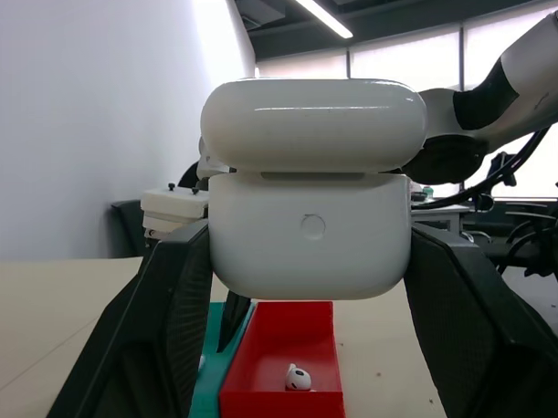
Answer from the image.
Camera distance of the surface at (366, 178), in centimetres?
8.6 centimetres or so.
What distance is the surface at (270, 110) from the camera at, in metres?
I'd estimate 0.075 metres.
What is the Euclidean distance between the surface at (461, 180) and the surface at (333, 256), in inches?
~12.0 inches
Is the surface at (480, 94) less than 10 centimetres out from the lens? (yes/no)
No.
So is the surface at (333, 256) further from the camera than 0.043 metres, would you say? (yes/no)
Yes.
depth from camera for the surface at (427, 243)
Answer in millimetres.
83 millimetres, roughly.
